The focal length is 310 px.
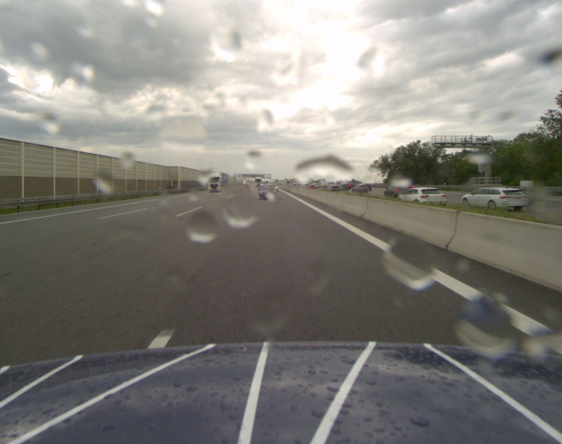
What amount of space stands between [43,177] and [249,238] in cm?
2883

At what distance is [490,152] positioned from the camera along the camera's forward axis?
150ft

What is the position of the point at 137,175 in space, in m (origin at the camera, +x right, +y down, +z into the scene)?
(-23.62, -7.59, 49.25)

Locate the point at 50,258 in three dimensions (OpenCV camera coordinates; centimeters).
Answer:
(-548, 85, 728)

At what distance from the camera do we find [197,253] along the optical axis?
24.7 feet

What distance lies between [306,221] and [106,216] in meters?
11.6

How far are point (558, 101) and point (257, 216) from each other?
65754 millimetres

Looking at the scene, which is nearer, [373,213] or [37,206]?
[373,213]

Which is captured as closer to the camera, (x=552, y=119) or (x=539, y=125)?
(x=552, y=119)

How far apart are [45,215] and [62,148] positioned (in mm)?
16848

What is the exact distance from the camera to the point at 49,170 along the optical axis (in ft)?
95.2

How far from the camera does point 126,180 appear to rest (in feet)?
148

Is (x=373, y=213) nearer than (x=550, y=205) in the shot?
Yes

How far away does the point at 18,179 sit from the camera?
82.7ft

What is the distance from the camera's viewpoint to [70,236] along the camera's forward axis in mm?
10394

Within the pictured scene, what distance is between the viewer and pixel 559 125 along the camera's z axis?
54.6 meters

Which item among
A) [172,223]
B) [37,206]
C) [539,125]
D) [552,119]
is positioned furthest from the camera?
[539,125]

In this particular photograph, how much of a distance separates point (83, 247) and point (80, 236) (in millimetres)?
2090

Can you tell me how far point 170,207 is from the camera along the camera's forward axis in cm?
2223

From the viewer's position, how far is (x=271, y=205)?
70.5 ft

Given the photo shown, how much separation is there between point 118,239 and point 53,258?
91.9 inches

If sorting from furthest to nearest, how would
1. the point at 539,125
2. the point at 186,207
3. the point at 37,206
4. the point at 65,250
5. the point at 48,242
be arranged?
1. the point at 539,125
2. the point at 37,206
3. the point at 186,207
4. the point at 48,242
5. the point at 65,250

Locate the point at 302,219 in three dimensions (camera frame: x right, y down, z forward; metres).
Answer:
(0.85, -0.14, 13.25)
